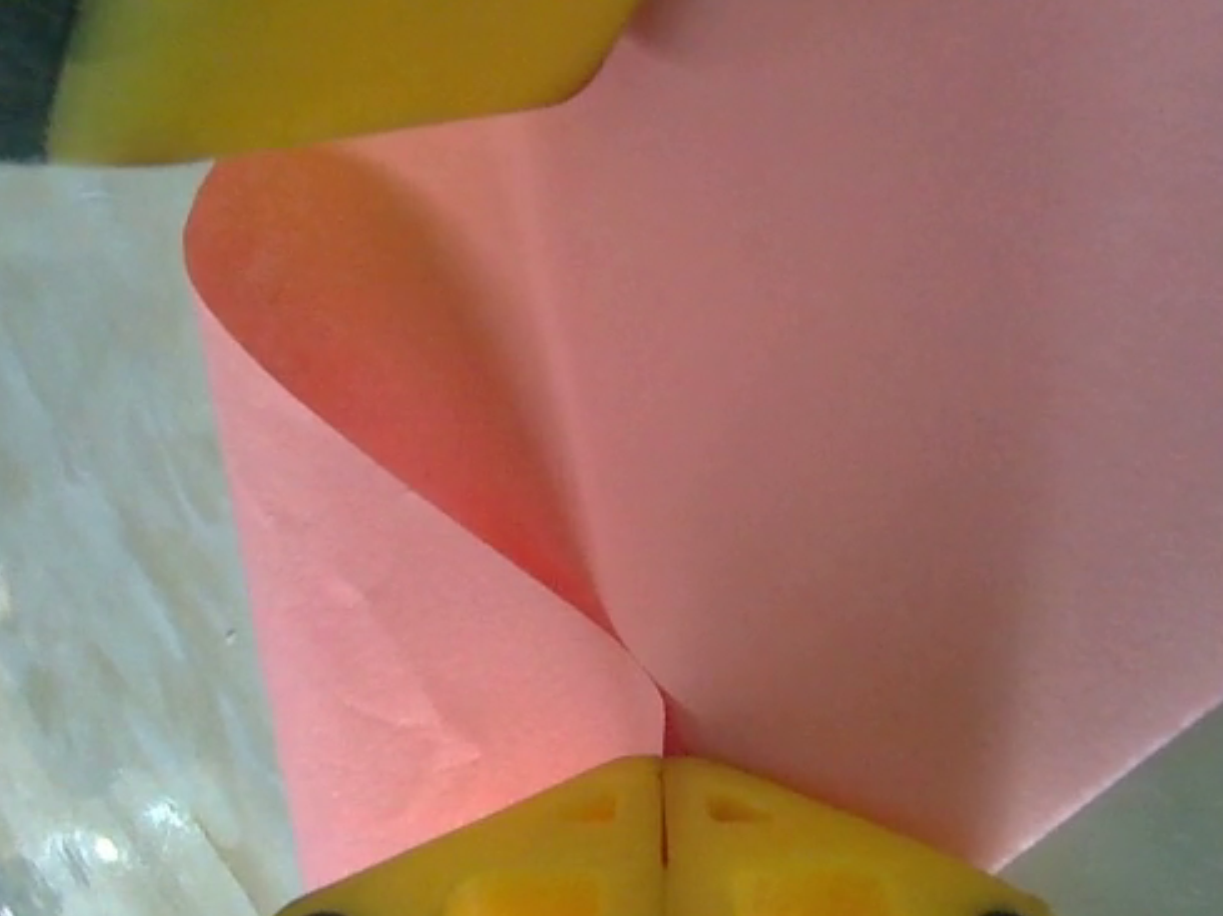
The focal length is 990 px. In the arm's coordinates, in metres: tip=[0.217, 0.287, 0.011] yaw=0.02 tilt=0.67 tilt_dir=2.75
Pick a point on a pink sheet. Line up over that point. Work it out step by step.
Pink sheet: at (944, 351)
Going straight down, the gripper lands at: (672, 800)
Offset right in the picture: about 0.024 m
Offset up in the picture: about 0.046 m
Picture right, in the arm's axes = (cos(yaw), sin(yaw)) = (cos(0.02), sin(0.02)) = (1.000, 0.020)
Picture up, in the arm's axes = (-sin(yaw), cos(yaw)) = (-0.020, 1.000)
Move = offset right * picture right + offset up * picture up = 0.024 * (1.000, 0.020) + 0.046 * (-0.020, 1.000) = (0.023, 0.046) m
Target = tip + move = (0.217, 0.287) + (0.023, 0.046) = (0.240, 0.333) m
Distance to move = sqrt(0.023^2 + 0.046^2) = 0.051 m
Lined up before moving (within 0.02 m)? 0.051 >= 0.02, so no
